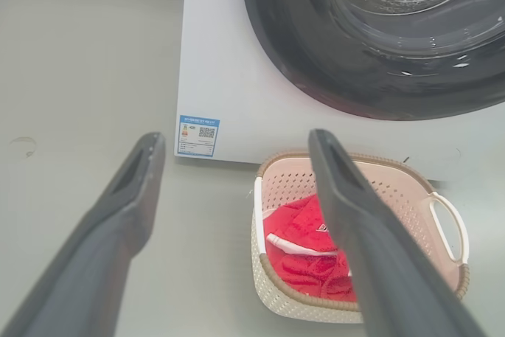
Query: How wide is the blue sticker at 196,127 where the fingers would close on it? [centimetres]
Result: My estimate is 6.8 cm.
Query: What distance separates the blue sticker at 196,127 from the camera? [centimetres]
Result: I'd estimate 64.1 cm.
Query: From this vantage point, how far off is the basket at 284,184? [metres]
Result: Roughly 0.636 m.
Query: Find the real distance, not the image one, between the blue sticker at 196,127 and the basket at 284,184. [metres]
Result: About 0.185 m apart.
